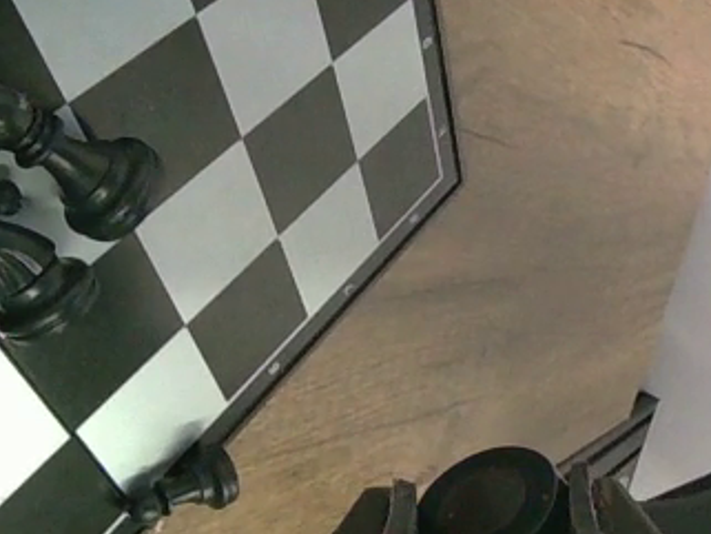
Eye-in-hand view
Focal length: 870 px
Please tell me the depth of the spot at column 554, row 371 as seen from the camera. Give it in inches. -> It's 18.5 in away.
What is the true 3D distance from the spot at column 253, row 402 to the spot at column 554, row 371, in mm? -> Somewhere around 268 mm.
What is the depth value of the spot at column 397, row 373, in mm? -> That's 331 mm.
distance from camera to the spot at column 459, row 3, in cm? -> Somewhere near 27.6 cm.
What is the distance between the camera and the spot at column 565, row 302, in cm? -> Estimated at 45.0 cm.
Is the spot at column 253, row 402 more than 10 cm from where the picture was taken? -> Yes
